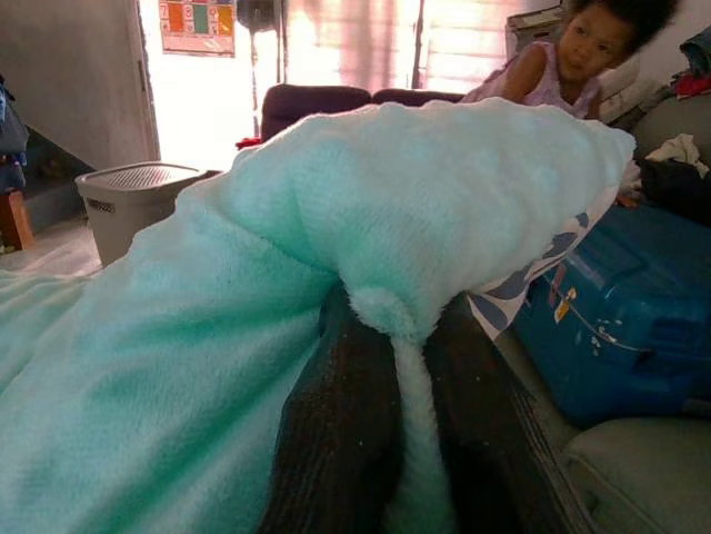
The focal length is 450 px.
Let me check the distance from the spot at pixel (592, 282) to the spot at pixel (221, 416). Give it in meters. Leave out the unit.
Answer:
0.739
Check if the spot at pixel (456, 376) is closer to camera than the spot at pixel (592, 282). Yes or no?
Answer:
Yes
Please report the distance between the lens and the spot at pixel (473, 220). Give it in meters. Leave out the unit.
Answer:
0.081
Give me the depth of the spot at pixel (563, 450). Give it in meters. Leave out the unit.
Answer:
0.647
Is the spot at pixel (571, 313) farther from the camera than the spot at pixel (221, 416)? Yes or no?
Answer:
Yes
